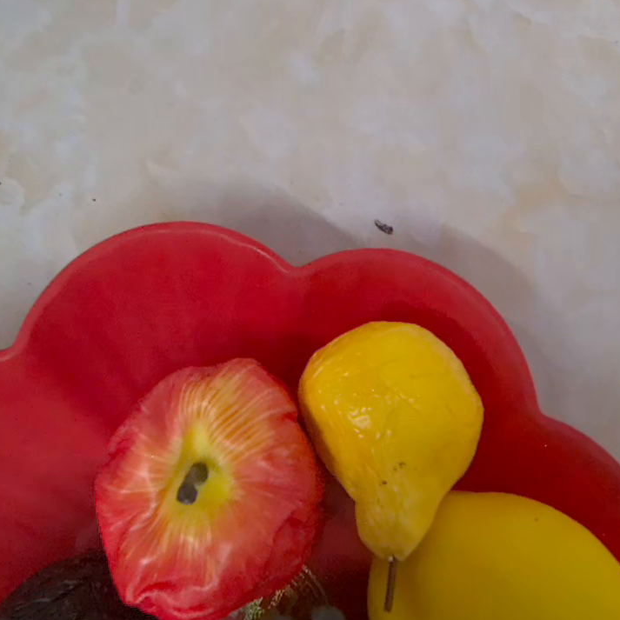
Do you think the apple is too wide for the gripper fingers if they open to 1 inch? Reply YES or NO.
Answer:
YES
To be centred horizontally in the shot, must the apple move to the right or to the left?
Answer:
right
